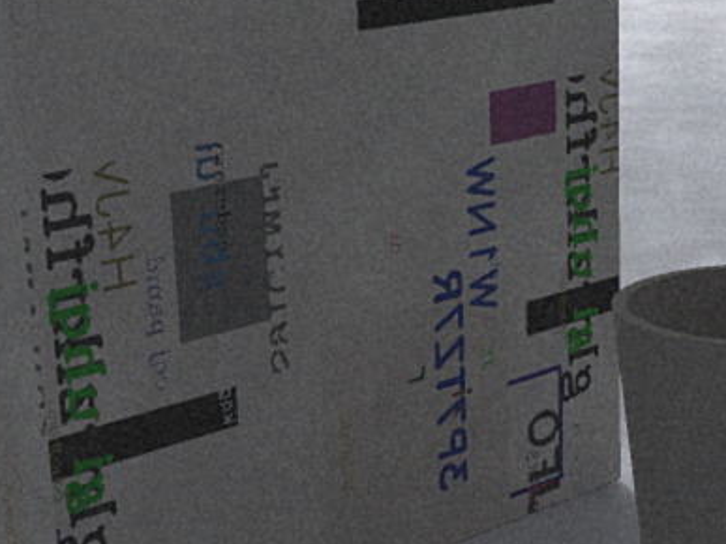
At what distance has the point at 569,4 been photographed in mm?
517

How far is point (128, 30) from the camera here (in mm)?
424

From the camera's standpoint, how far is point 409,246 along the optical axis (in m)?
0.49

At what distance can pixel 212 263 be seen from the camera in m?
0.45

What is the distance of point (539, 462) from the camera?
0.54 metres

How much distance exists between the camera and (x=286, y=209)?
46.1cm

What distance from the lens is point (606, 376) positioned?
0.55 meters

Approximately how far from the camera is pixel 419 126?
486 millimetres

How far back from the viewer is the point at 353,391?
0.48m

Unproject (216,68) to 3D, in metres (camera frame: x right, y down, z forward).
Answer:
(-0.032, -0.045, 0.441)

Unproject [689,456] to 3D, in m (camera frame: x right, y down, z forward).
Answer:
(0.064, 0.036, 0.384)

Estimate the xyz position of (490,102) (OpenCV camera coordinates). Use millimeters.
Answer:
(32, -43, 502)
